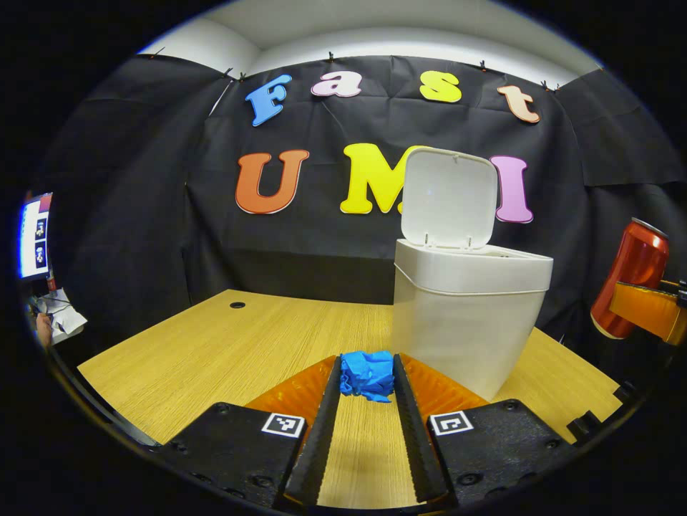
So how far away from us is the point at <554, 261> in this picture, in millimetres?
575 millimetres

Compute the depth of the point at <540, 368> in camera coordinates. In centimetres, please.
27.8 centimetres

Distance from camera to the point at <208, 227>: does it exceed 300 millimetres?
Yes

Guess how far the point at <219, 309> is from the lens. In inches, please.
22.9 inches

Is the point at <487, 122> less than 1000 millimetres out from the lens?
Yes

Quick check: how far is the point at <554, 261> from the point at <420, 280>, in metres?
0.803 metres

